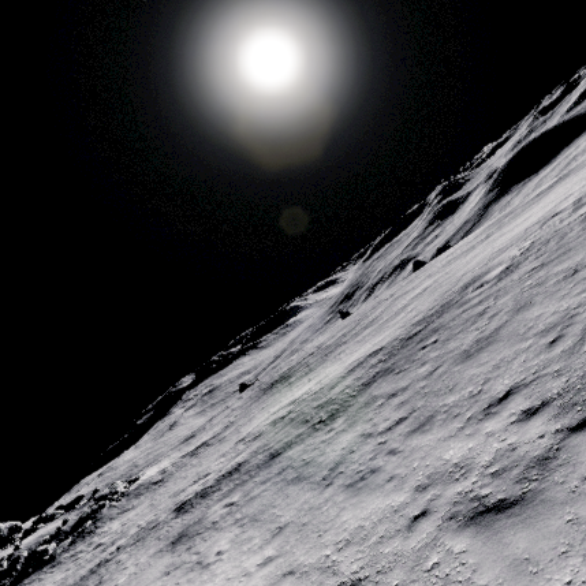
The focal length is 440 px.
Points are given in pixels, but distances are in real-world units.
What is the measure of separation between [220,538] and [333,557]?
6208 mm

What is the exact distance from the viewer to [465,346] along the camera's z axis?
11.7 metres

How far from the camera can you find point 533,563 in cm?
438

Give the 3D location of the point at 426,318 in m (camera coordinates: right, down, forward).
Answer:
(5.71, 1.07, 18.65)

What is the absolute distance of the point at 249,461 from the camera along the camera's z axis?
64.6 ft

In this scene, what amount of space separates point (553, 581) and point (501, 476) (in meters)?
1.89

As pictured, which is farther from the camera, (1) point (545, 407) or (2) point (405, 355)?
(2) point (405, 355)

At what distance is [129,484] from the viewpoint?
44.2m

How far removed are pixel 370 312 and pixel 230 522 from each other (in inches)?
1022

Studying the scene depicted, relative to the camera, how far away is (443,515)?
6110 millimetres

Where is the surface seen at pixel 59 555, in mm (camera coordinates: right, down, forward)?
(-17099, 19123, 33715)

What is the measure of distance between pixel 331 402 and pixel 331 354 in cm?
1436

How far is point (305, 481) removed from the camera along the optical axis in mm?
11759

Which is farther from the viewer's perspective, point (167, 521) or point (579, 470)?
point (167, 521)

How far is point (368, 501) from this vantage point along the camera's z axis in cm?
813

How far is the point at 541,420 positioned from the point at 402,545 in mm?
2633

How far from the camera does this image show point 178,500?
77.3 ft

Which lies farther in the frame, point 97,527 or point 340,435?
point 97,527

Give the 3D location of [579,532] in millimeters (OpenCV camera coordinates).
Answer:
(2731, 2261, 4282)

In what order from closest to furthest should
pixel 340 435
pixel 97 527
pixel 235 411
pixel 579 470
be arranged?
pixel 579 470 → pixel 340 435 → pixel 97 527 → pixel 235 411

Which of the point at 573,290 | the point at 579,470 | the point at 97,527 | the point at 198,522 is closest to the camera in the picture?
the point at 579,470

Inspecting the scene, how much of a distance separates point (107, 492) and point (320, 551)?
39679 millimetres

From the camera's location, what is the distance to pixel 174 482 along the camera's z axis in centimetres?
3088
